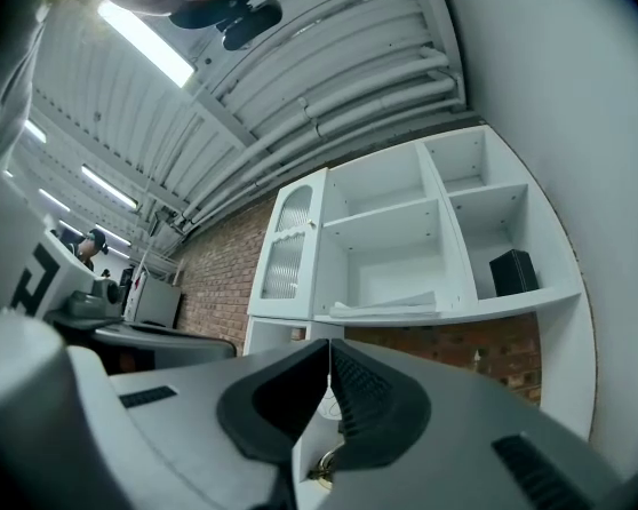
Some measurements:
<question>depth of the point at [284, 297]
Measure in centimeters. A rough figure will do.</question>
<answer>55 cm</answer>
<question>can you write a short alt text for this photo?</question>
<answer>a wide-angle view past a gripper toward a mostly empty white shelving unit against a brick wall.</answer>
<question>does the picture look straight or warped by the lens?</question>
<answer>it looks warped, with strong fisheye-style curving toward the edges.</answer>
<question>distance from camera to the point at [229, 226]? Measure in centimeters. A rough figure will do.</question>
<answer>197 cm</answer>
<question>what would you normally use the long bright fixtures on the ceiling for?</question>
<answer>lighting up the room</answer>
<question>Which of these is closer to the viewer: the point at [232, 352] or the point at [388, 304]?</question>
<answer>the point at [232, 352]</answer>
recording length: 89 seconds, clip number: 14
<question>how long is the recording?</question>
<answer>the recording is 89 seconds long.</answer>
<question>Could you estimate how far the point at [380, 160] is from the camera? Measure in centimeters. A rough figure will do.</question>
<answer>63 cm</answer>
